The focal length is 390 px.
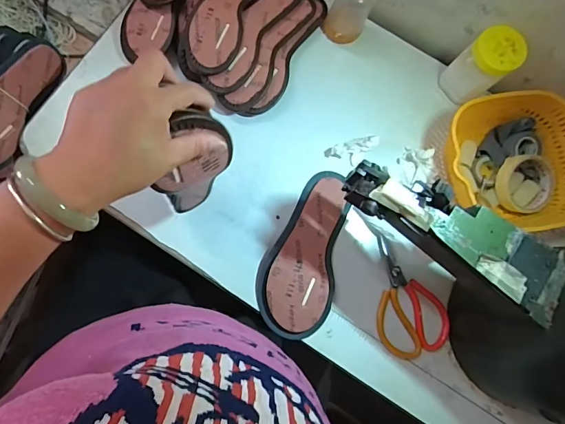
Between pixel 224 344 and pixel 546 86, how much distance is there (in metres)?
0.67

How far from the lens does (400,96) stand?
2.297 feet

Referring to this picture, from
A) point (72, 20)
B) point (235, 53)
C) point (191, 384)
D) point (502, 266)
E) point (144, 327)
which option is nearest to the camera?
point (191, 384)

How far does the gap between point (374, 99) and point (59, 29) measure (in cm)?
57.9

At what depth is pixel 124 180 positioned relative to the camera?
0.28 m

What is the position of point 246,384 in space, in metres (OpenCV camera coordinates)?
(-0.028, 0.130, 0.290)

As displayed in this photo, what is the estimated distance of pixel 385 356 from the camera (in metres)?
0.59

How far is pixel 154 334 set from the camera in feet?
1.09

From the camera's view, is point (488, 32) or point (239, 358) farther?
point (488, 32)

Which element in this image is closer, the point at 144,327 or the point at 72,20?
the point at 144,327

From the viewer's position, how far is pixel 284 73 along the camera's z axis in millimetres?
627

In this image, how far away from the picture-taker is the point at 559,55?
0.61m

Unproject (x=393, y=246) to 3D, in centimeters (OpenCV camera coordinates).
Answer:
(16.9, 5.3, 60.9)

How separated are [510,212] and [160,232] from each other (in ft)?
1.83

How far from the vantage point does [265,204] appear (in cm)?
60.9

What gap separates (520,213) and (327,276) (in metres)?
0.34

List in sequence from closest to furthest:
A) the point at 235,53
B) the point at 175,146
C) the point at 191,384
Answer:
the point at 191,384 < the point at 175,146 < the point at 235,53

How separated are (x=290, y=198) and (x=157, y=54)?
1.144ft

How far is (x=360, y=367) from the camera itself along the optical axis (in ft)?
1.91

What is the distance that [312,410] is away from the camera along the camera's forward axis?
0.32m

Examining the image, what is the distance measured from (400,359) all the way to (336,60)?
508 mm

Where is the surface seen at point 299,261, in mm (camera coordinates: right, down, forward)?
(24, 73, 573)

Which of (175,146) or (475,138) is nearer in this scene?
(175,146)
